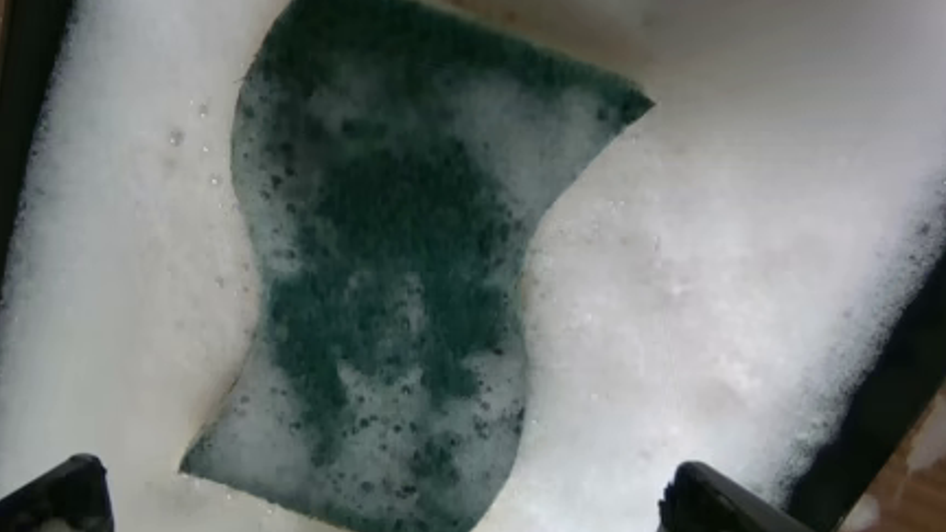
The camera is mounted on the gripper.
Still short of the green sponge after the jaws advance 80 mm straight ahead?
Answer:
No.
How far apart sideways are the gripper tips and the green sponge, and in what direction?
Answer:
Right by 2 mm.
